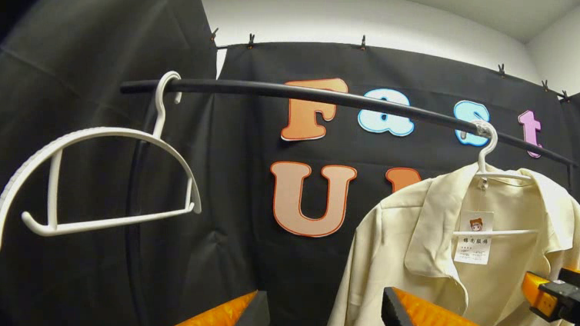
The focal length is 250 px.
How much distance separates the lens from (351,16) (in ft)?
4.980

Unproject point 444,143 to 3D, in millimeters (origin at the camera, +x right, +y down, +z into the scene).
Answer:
(596, -99, 823)

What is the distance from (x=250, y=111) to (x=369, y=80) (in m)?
0.559

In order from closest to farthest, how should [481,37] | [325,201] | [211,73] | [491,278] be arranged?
[491,278], [325,201], [211,73], [481,37]

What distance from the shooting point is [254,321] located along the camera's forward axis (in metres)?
0.103

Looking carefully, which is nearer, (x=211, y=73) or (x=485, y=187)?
(x=485, y=187)

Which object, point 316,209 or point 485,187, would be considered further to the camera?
point 316,209

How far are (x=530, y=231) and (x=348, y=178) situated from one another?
66.6 cm

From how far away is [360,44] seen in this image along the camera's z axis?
1113mm

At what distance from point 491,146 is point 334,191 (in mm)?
614

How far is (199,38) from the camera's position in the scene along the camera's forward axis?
86.0 centimetres

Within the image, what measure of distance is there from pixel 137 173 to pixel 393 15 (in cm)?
203.7

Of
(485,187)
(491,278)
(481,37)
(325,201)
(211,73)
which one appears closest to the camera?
(491,278)

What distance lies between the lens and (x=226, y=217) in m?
0.947

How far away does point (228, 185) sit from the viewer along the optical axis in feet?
3.234

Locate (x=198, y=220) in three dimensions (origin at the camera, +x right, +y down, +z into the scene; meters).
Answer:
(-0.351, 0.237, 0.866)

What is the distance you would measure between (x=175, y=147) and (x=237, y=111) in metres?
0.399

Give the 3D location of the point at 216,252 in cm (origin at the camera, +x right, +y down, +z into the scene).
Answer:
(-29.7, 38.6, 87.2)

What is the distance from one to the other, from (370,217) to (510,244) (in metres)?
0.234

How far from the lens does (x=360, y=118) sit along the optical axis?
0.940 m

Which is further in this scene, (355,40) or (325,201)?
(355,40)

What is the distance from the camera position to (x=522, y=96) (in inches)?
30.47

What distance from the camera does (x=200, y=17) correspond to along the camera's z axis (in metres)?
0.798
